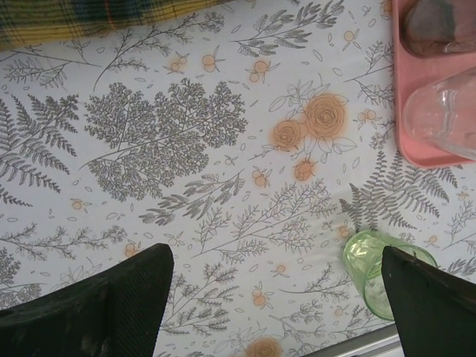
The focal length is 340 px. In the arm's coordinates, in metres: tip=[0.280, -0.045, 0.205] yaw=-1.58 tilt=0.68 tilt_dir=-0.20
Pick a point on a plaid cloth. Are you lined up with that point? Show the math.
Plaid cloth: at (28, 22)
Where the gripper would land if it went straight down: (248, 188)
Error right in the picture ~ -0.167 m
Error up in the picture ~ 0.136 m
Picture right, in the arm's axes = (cos(yaw), sin(yaw)) = (cos(-1.58), sin(-1.58)) = (-0.009, -1.000)
Picture up, in the arm's axes = (-sin(yaw), cos(yaw)) = (1.000, -0.009)
Move = error right * picture right + error up * picture up = -0.167 * (-0.009, -1.000) + 0.136 * (1.000, -0.009) = (0.138, 0.166) m
New position = tip + move = (0.280, -0.045) + (0.138, 0.166) = (0.418, 0.121) m
Distance to move = sqrt(0.138**2 + 0.166**2) = 0.216 m
Lined up (within 0.02 m)? 0.216 >= 0.02, so no
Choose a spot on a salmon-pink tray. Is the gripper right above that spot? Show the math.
Salmon-pink tray: at (413, 71)
Where the gripper would land if it went straight down: (248, 188)
Error right in the picture ~ 0.165 m
Error up in the picture ~ 0.114 m
Picture right, in the arm's axes = (cos(yaw), sin(yaw)) = (cos(-1.58), sin(-1.58)) = (-0.009, -1.000)
Picture up, in the arm's axes = (-sin(yaw), cos(yaw)) = (1.000, -0.009)
Move = error right * picture right + error up * picture up = 0.165 * (-0.009, -1.000) + 0.114 * (1.000, -0.009) = (0.113, -0.166) m
New position = tip + move = (0.280, -0.045) + (0.113, -0.166) = (0.393, -0.211) m
Distance to move = sqrt(0.113**2 + (-0.166)**2) = 0.201 m
Lined up (within 0.02 m)? 0.201 >= 0.02, so no
